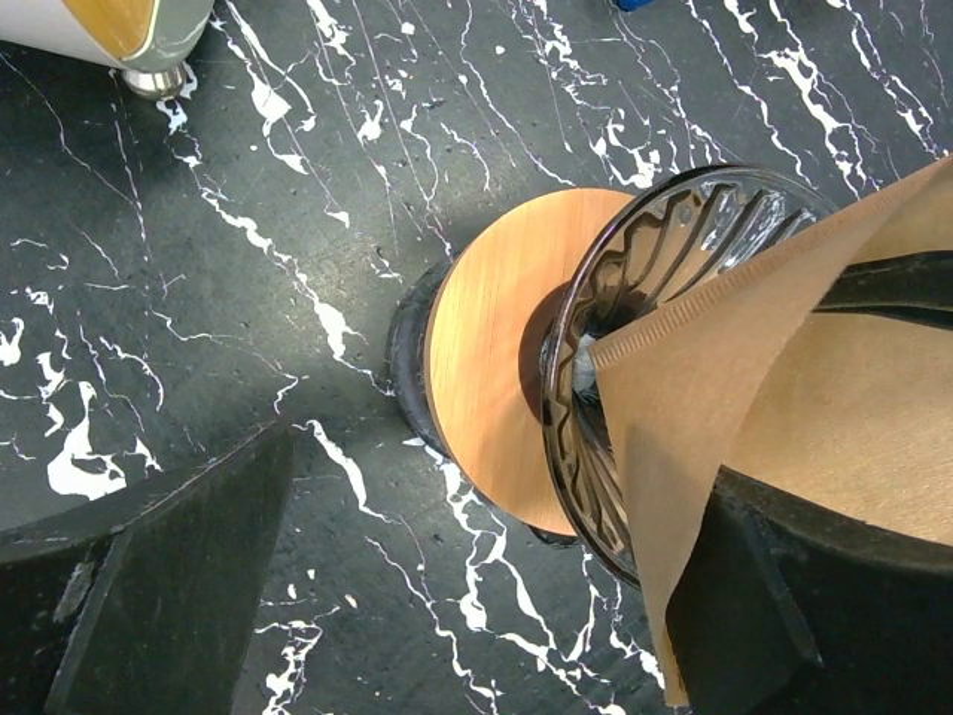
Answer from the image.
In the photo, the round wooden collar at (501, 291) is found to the right of the gripper.
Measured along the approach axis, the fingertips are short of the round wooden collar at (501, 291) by 5.9 centimeters.
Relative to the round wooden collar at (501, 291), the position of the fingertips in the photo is lower.
